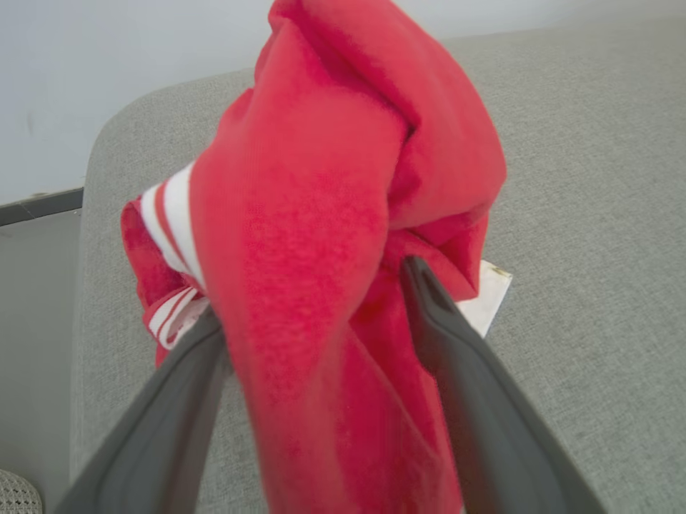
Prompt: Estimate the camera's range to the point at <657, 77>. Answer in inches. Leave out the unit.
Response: 13.0

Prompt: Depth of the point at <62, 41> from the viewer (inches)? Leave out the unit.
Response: 17.3

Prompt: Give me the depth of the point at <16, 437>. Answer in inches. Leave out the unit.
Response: 17.6

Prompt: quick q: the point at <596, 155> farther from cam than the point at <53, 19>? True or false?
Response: false

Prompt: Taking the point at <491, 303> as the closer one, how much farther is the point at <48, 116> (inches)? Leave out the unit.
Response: 12.3

